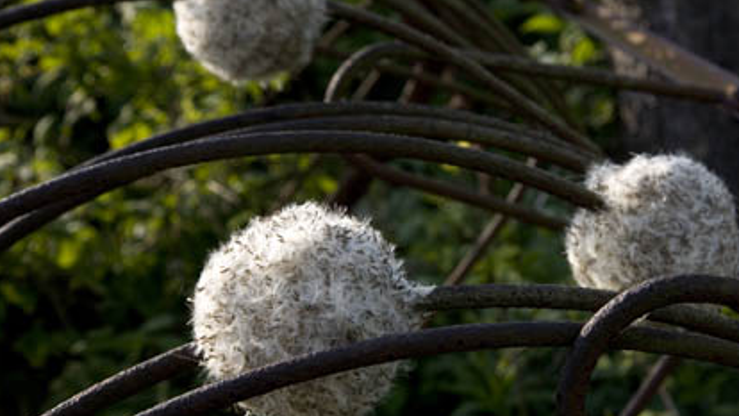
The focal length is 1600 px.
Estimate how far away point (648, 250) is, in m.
0.779
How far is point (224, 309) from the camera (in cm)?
66.4
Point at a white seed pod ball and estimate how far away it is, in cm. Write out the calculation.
Pixel: (304, 309)
Edges: (216, 250), (395, 374)
Size in pixels = sqrt((395 - 216)^2 + (374 - 250)^2) = 218 px
Physical size: about 9.0 cm
Depth = focal length * physical size / size in pixels = 1600 * 9.0 / 218 = 66.1 cm
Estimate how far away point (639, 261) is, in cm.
78.0
